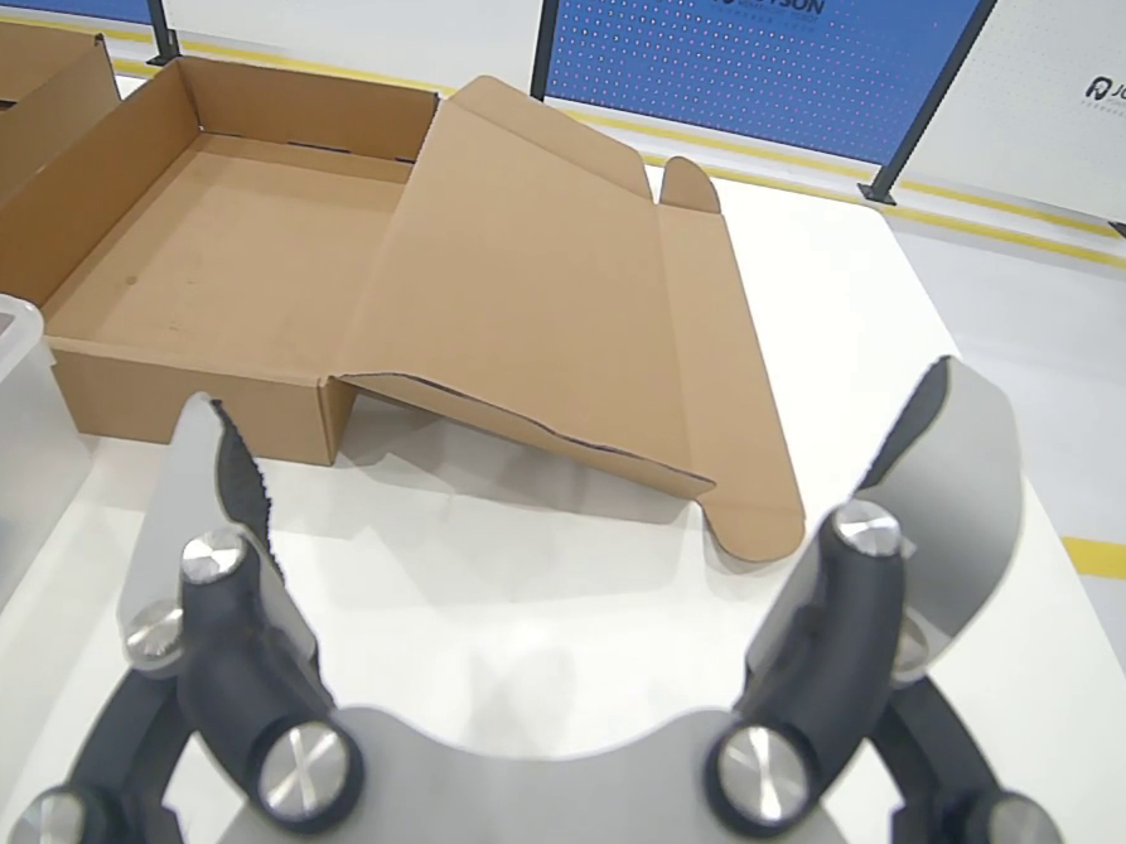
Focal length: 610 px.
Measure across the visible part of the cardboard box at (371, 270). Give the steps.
Real size ~ 47.7 cm
Edges: (9, 200), (757, 345)
Apparent size = sqrt((757 - 9)**2 + (345 - 200)**2) = 762 px
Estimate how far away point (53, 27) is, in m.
0.46
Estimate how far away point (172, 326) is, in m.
0.36
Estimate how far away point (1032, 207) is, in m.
2.52
